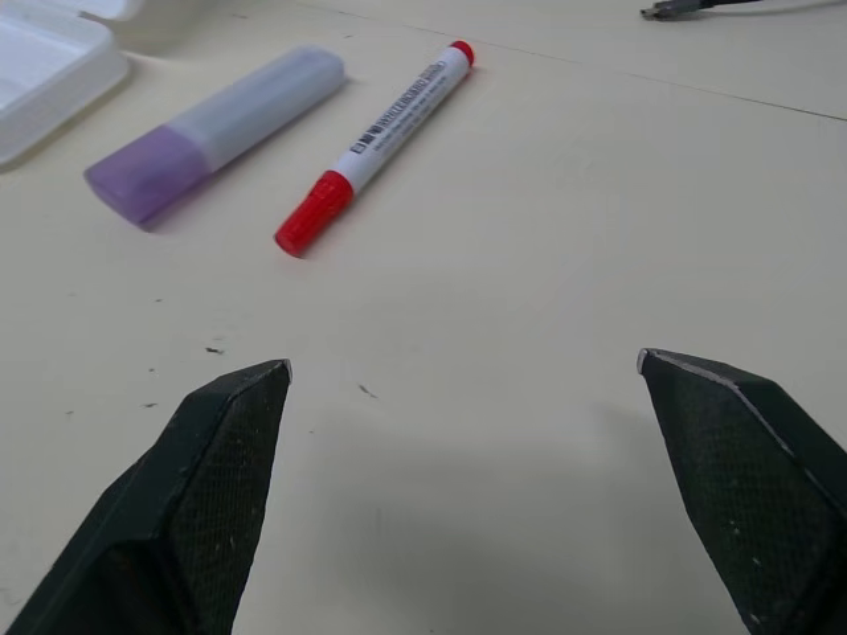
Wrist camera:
Operator: Would 'it's to the right of the red marker at <334, 192>' be a correct hint for locating the lilac marker at <151, 172> in this photo?
(A) no (B) yes
Robot: (A) no
Operator: To pan the camera from the lilac marker at <151, 172> toward the red marker at <334, 192>, which way should it not turn, left or right?
(A) left (B) right
Robot: (A) left
